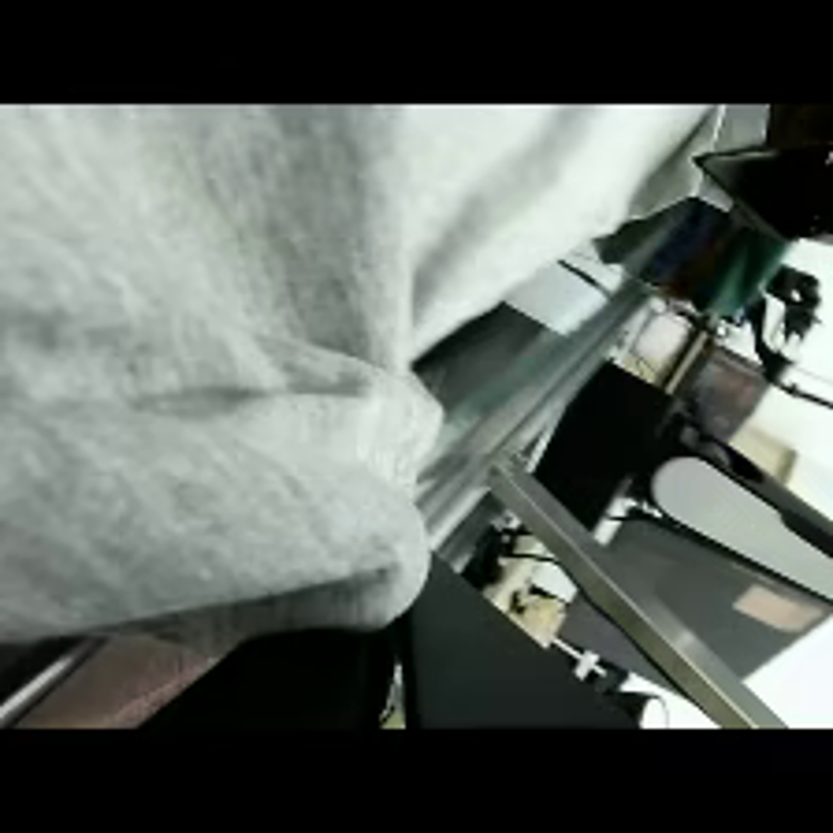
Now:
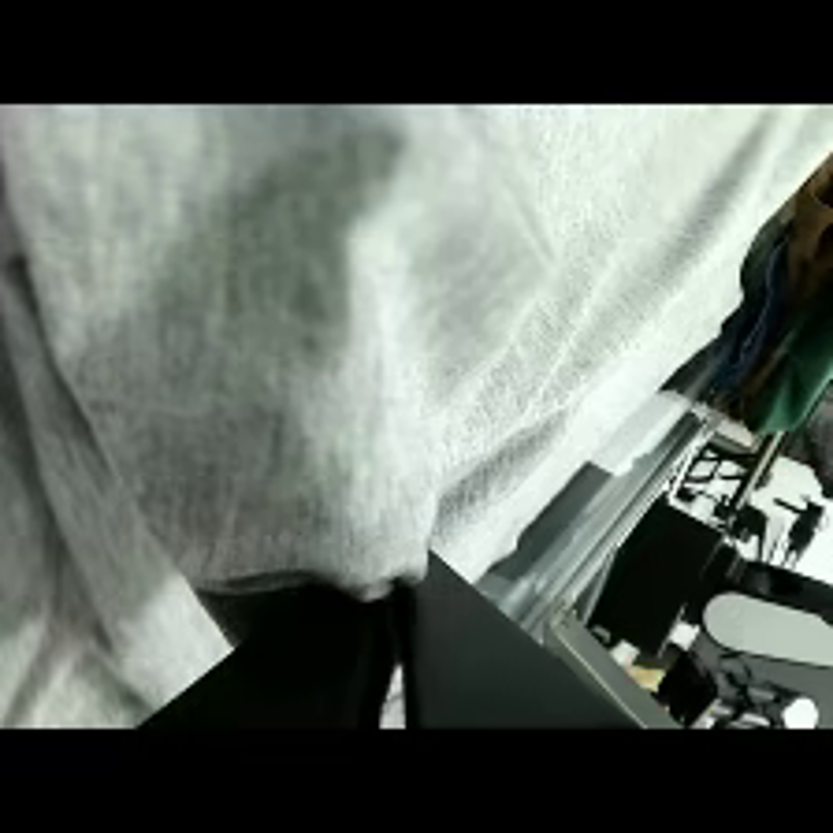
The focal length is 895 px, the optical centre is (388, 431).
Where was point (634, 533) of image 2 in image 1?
[582, 391]
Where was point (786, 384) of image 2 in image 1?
[740, 259]
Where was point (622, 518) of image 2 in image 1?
[568, 376]
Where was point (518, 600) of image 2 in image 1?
[468, 424]
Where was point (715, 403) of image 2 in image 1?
[659, 283]
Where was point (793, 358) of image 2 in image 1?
[752, 227]
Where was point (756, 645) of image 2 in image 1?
[708, 521]
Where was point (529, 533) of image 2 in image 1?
[491, 333]
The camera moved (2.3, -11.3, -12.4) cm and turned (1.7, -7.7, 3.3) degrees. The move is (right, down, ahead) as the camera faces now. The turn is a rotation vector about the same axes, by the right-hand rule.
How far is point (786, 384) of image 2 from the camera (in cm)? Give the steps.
Same point in image 1: (740, 259)
Lens distortion: small
With the camera's turn undone = (740, 259) rotated by (-1.7, 7.7, -3.3) degrees = (874, 252)
Parallax in y = 252 − 384 = -132 px
Pixels from centre = 252 − 431 = -179 px
Depth = (focal length × move down − pixels from centre × move ahead) / parallax = (895 × (-11.3) − (-179) × (-12.4)) / (-132) = (-10113.5 − 2219.6) / (-132) = -12333.1 / (-132) = 93.4 cm
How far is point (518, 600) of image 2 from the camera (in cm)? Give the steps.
Same point in image 1: (468, 424)
Lens distortion: small
With the camera's turn undone = (468, 424) rotated by (-1.7, 7.7, -3.3) degrees = (592, 443)
Parallax in y = 443 − 600 = -157 px
Pixels from centre = 443 − 431 = 12 px
Depth = (focal length × move down − pixels from centre × move ahead) / parallax = (895 × (-11.3) − 12 × (-12.4)) / (-157) = (-10113.5 − (-148.8)) / (-157) = -9964.7 / (-157) = 63.5 cm
